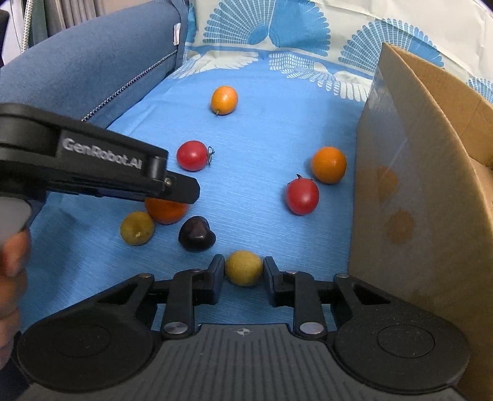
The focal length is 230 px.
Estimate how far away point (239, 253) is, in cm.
14.1
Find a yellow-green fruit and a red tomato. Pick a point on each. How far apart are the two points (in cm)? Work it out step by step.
Yellow-green fruit: at (243, 267), depth ≈ 13.4 cm
Red tomato: at (302, 192), depth ≈ 19.4 cm
Difference across the image ≈ 7.0 cm
Depth difference = 19.4 − 13.4 = 6.0 cm
Total distance = √(difference across the image² + depth difference²) = √(7.0² + 6.0²) = 9.2 cm
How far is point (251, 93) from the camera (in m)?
0.324
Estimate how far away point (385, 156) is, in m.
0.154
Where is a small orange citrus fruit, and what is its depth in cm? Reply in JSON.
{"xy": [329, 163], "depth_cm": 21.6}
